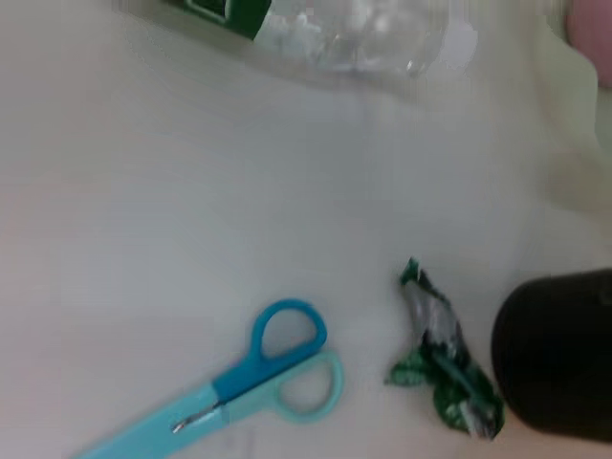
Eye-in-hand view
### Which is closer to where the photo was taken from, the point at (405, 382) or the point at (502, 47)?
Going with the point at (405, 382).

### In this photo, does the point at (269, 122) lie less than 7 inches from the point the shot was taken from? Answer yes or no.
no

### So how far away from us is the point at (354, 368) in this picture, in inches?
Around 10.3 inches.

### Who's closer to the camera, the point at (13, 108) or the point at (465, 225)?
The point at (13, 108) is the nearer one.

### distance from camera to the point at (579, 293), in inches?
The point at (579, 293) sits about 9.7 inches away.

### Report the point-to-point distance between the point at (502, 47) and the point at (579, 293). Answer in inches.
6.1 inches or so.

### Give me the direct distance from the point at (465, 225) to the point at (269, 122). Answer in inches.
Around 4.5 inches.

